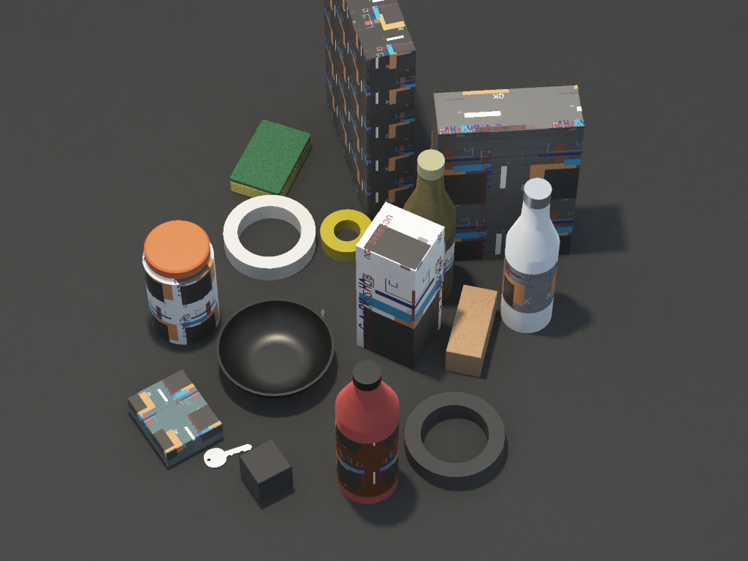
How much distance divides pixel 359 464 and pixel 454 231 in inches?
12.21

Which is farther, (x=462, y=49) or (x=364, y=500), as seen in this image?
(x=462, y=49)

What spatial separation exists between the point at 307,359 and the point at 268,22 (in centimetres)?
53.0

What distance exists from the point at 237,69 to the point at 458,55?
0.926ft

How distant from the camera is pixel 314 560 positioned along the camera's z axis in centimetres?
235.7

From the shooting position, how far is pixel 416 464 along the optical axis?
2.409m

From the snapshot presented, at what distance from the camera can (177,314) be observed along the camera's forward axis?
246.8 centimetres

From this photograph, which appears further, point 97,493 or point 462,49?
point 462,49

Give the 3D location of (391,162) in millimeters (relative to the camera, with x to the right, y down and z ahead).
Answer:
(21, -137, 2542)

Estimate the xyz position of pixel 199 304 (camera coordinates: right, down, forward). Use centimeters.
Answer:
(-19.7, 2.8, 246.4)

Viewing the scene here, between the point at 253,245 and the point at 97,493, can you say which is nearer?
the point at 97,493

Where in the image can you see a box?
(372, 97)

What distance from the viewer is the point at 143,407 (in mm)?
2437

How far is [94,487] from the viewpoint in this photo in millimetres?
2411

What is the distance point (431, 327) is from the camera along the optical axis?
2.500m

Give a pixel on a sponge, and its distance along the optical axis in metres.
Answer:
(270, 161), 2.650 metres

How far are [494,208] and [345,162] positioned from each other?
0.814ft

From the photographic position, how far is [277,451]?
7.836ft

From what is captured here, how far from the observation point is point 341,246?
2583 millimetres
